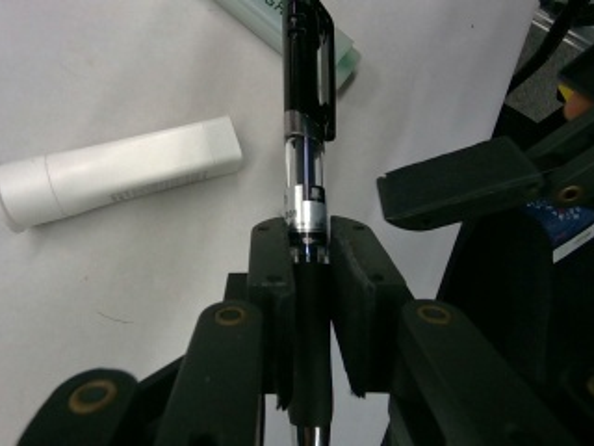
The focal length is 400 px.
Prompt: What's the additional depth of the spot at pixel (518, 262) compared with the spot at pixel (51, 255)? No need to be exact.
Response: 9 cm.

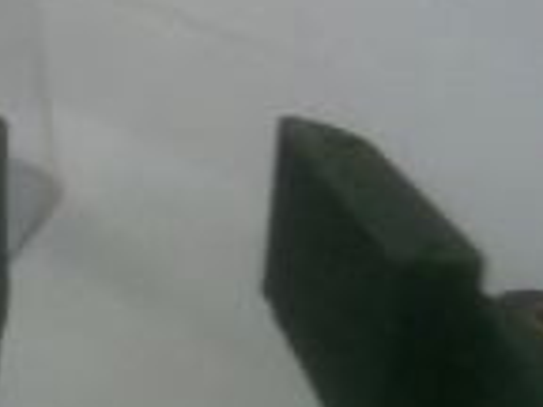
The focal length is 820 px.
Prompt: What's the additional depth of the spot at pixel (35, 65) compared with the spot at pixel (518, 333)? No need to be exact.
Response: 9 cm.

